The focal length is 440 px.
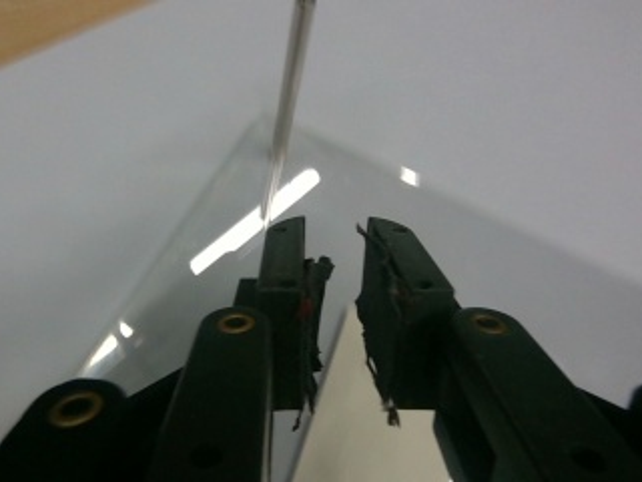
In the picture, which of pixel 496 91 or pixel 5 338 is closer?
pixel 5 338

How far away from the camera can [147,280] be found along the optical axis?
14.9cm

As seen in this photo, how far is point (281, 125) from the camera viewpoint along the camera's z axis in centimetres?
19.1

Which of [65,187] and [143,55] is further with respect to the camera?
[143,55]

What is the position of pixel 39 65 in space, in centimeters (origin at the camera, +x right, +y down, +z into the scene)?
(-12.4, -7.7, 18.3)

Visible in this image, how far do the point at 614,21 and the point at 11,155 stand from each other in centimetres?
34.7

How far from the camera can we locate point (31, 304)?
0.450ft

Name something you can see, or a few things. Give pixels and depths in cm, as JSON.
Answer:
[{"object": "thin upright metal pin", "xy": [289, 95], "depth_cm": 19.7}]

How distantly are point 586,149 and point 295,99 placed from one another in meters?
0.146

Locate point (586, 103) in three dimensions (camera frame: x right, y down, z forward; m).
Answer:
(0.142, -0.074, 0.240)

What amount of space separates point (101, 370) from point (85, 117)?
106 millimetres

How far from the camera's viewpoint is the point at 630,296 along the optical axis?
18.4 cm

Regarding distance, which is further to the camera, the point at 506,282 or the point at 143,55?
the point at 143,55

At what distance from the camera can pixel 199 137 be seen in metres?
0.182

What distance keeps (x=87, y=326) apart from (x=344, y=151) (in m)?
0.122

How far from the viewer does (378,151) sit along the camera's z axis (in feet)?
0.642

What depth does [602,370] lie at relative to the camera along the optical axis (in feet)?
0.542

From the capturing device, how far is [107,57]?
19.3 cm
